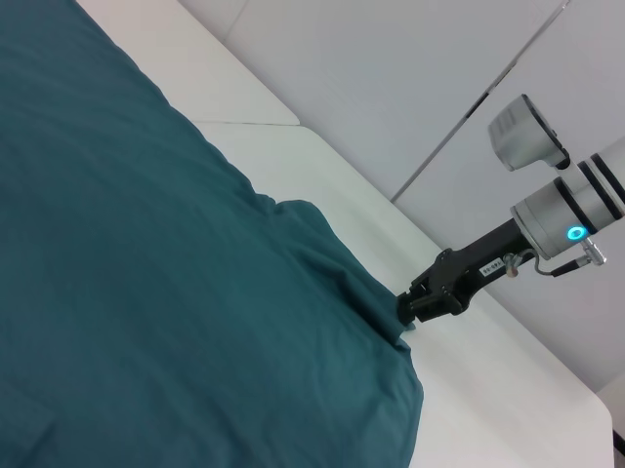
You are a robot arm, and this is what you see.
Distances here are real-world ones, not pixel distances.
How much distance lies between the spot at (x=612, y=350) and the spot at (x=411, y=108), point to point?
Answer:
~41.1 centimetres
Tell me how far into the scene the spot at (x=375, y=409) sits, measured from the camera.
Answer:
~44.5 centimetres
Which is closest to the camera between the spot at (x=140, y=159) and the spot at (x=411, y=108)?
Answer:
the spot at (x=140, y=159)
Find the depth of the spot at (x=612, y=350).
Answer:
~76.7 centimetres
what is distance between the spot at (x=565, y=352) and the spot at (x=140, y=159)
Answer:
~60.4 centimetres
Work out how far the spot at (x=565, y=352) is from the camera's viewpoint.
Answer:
~79.6 centimetres
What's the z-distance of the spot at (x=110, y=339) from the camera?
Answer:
~34.1 centimetres
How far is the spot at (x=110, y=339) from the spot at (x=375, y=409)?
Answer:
~20.5 centimetres
